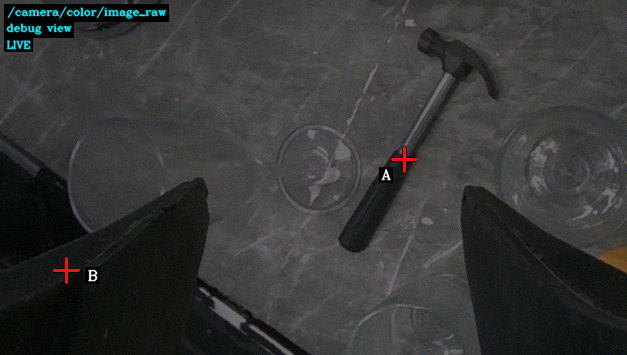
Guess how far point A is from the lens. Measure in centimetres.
40.5
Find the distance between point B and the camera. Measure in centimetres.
9.1
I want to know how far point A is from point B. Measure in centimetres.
33.1
